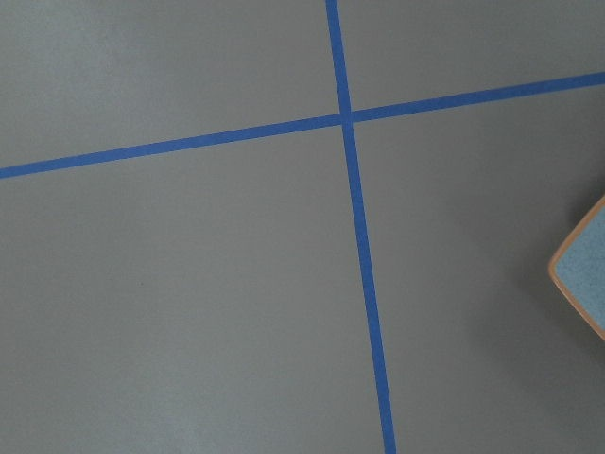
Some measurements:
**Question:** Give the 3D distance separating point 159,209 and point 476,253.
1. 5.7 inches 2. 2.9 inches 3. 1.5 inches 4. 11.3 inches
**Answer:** 4

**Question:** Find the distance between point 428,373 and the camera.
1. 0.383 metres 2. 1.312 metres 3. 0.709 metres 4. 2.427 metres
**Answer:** 1

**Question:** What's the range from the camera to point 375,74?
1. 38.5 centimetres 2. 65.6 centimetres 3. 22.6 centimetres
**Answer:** 1

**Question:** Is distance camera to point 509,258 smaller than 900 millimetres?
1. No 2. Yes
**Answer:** 2

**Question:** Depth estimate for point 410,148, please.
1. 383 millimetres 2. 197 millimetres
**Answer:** 1

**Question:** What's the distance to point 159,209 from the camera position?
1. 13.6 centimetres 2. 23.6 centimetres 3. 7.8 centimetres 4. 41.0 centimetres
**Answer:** 4

